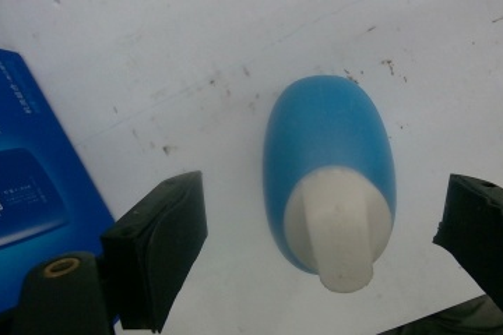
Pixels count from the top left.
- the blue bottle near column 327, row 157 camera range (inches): 4.1
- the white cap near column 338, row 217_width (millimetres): 31
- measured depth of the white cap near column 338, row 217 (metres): 0.084
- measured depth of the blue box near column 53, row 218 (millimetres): 233
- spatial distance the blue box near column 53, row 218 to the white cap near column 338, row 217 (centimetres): 24.8
